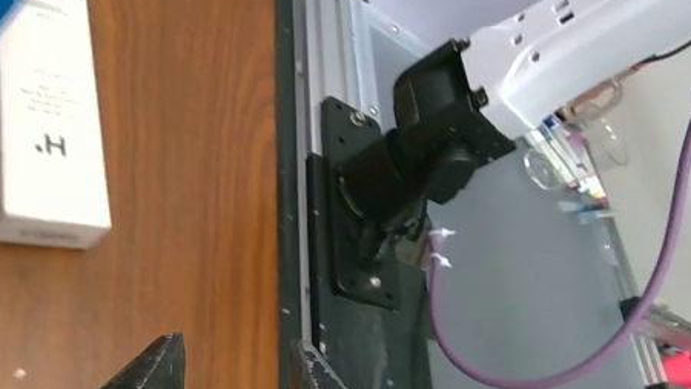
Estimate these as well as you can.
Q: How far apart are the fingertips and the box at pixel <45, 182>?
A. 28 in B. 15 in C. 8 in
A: C
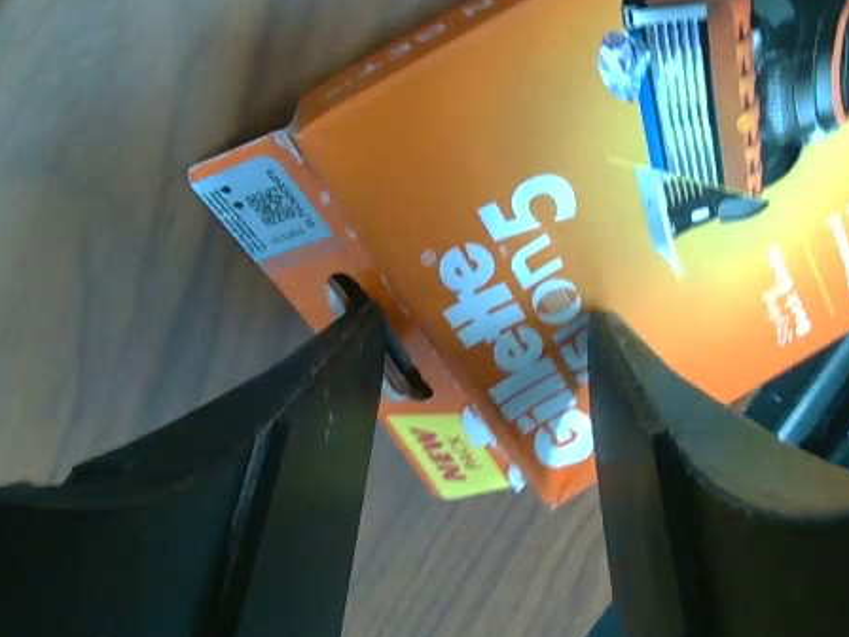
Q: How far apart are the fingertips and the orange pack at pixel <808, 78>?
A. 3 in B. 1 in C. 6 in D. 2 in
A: A
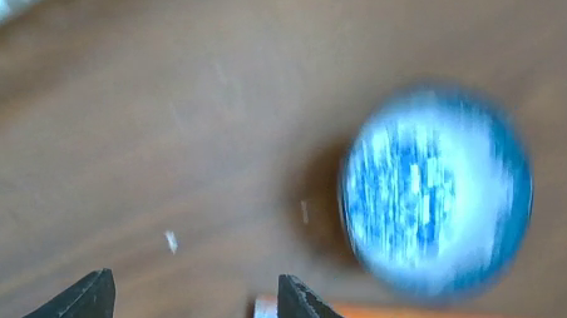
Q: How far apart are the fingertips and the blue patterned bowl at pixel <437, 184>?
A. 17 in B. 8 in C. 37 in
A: B
